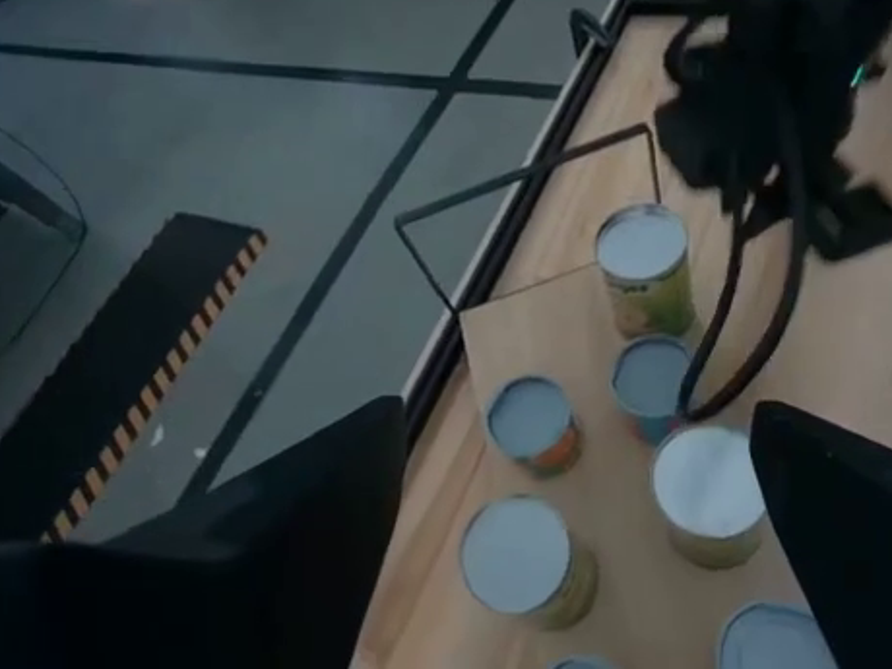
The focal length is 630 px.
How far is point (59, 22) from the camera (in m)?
3.466
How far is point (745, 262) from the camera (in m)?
0.586
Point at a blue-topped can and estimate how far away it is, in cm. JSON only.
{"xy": [650, 369], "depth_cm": 44.9}
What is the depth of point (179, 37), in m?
3.016
